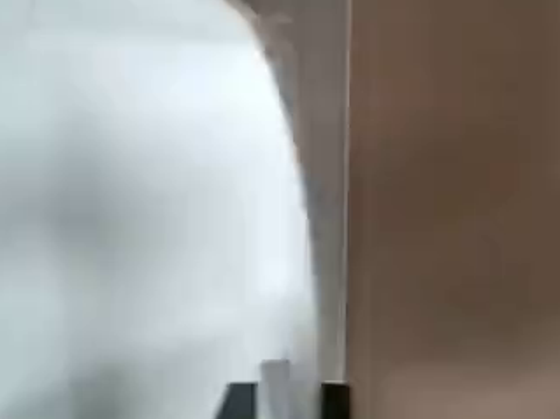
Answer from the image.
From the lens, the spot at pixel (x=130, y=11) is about 5.2 in away.
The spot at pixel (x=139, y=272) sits 6.3 in from the camera.
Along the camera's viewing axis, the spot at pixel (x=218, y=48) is 5.3 in out.
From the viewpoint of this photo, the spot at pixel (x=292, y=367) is 6.0 in away.
